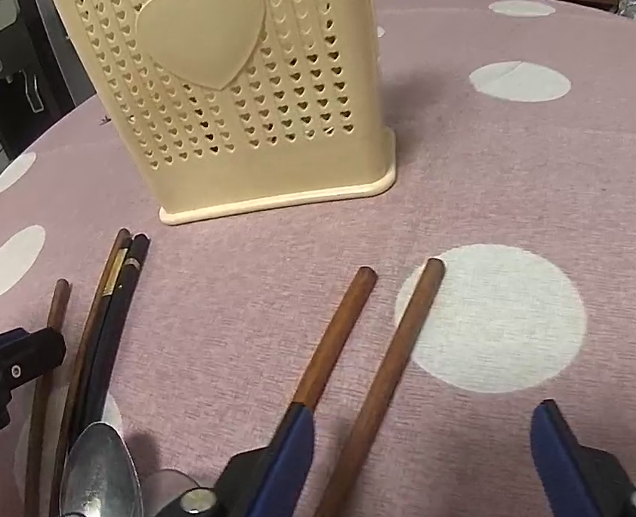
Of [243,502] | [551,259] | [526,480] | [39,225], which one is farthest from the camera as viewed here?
[39,225]

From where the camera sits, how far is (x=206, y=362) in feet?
0.58

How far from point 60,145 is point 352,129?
36.2cm

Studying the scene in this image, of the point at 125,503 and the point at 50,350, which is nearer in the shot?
the point at 125,503

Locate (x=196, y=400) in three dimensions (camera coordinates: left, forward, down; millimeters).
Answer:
(48, 167, 52)

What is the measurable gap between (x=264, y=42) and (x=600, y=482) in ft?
0.60

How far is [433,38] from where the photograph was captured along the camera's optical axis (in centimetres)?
36.7

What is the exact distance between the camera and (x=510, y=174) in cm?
21.3

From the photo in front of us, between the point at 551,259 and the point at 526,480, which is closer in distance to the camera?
the point at 526,480

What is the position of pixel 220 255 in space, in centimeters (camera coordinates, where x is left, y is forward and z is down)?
(4.7, 22.2, -0.2)

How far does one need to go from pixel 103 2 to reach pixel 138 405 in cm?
16.5

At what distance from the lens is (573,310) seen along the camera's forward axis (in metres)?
0.15

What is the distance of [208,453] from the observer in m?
0.15

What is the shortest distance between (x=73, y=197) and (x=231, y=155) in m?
0.18

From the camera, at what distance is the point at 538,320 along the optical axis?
6.00 inches

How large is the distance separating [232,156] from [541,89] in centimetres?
20.3

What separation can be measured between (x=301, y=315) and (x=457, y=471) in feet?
0.28

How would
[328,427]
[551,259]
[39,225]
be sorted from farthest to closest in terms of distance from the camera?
[39,225]
[551,259]
[328,427]

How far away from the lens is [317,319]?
0.18 meters

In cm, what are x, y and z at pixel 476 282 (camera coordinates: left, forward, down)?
(-6.1, 17.2, 0.9)

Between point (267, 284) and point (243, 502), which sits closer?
point (243, 502)

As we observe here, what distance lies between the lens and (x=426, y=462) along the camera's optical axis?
129mm

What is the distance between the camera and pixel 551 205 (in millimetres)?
191
